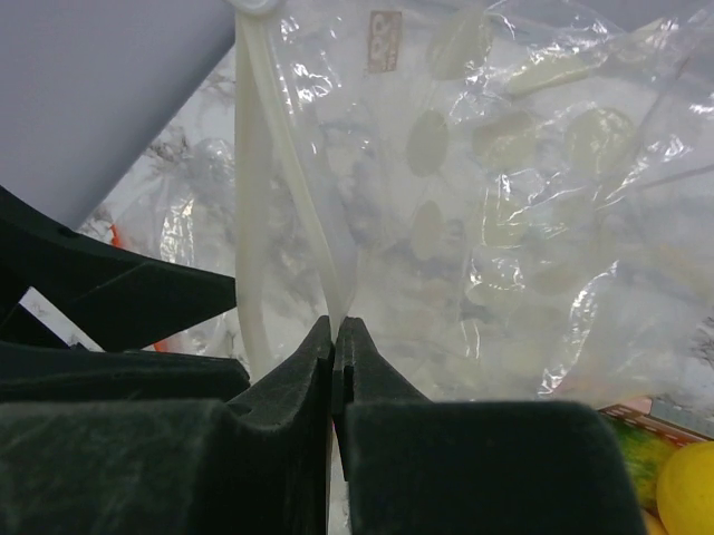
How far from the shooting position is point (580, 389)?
0.401 m

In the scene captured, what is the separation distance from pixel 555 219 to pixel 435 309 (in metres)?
0.158

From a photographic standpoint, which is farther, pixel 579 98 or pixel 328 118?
pixel 328 118

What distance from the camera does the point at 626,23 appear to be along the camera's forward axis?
486 mm

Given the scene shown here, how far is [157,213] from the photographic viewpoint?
58.0 cm

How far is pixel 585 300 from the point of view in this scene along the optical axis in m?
0.427

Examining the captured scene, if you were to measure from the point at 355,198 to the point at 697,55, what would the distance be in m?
0.400

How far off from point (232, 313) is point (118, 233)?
21.7 centimetres

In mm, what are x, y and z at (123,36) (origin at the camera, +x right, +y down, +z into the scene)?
(-303, -300, 558)

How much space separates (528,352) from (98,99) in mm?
611

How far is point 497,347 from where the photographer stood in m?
0.431

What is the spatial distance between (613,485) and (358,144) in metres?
0.543

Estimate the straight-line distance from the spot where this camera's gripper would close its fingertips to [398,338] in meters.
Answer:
0.314

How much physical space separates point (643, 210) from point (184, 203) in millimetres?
536

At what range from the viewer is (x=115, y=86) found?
0.584 meters

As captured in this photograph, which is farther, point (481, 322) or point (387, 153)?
point (387, 153)

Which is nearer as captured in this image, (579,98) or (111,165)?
(579,98)

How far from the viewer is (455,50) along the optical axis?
562 mm

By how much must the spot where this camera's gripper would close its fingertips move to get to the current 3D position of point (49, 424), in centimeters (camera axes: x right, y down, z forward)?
(-1.7, -0.6, -11.6)

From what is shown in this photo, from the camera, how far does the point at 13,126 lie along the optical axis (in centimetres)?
51.5

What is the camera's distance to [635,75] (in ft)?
1.625

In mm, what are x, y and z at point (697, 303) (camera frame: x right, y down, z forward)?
(315, 32, 403)

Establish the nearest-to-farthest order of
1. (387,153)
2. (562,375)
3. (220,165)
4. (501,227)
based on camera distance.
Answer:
(562,375)
(501,227)
(387,153)
(220,165)

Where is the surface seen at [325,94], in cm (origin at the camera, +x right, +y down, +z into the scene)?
(-4.5, -23.4, 58.5)

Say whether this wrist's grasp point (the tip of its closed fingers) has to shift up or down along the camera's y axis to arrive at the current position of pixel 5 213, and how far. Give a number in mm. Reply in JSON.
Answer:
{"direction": "up", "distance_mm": 40}

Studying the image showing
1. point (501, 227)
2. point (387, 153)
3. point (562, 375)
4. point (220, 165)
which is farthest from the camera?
point (220, 165)

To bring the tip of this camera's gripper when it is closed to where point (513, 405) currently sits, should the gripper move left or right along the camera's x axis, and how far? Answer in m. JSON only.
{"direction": "right", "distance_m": 0.019}
